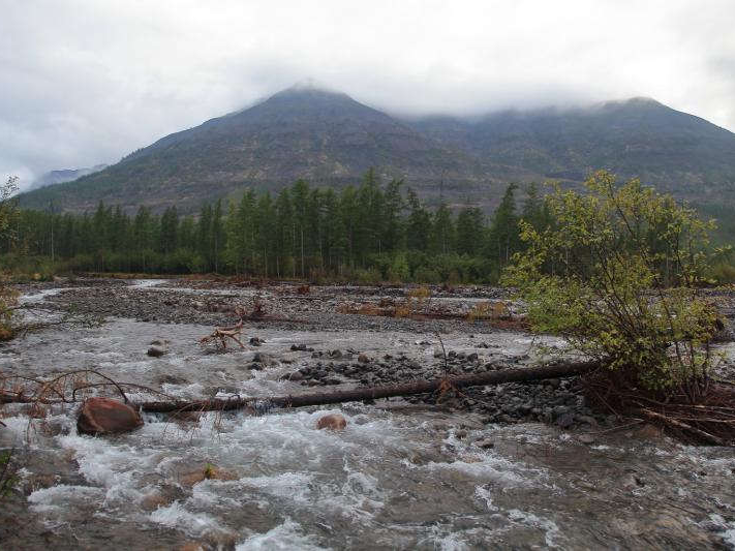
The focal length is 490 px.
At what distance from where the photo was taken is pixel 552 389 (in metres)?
11.3

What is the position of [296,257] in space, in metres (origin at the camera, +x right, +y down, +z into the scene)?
(-11.44, -2.81, 77.55)

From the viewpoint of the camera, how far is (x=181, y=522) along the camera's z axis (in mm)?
5773

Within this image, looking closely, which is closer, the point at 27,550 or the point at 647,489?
the point at 27,550

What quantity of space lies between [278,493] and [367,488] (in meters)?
1.25

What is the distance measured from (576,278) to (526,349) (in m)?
8.20

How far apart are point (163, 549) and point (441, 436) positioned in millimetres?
5106

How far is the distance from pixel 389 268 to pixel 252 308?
37400 mm

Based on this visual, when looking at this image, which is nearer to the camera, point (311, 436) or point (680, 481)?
point (680, 481)

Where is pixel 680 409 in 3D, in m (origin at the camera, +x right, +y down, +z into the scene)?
(5.67, 2.43, 8.89)

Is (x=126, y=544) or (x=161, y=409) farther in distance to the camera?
(x=161, y=409)

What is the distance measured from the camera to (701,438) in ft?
27.6

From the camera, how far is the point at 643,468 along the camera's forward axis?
7.39 metres

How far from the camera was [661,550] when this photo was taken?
5404 mm

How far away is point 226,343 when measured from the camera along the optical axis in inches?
695

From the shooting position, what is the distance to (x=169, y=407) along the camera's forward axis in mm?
9399

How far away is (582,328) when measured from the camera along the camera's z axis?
9.93 m

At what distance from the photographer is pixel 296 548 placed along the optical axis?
5.42m

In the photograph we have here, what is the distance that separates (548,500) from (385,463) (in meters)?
2.42

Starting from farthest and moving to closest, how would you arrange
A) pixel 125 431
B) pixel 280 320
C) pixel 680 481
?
pixel 280 320 > pixel 125 431 > pixel 680 481

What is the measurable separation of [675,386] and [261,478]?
756 cm

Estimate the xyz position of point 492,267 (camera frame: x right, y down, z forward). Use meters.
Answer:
(17.52, -1.16, 68.39)

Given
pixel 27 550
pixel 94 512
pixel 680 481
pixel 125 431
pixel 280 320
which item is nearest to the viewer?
pixel 27 550
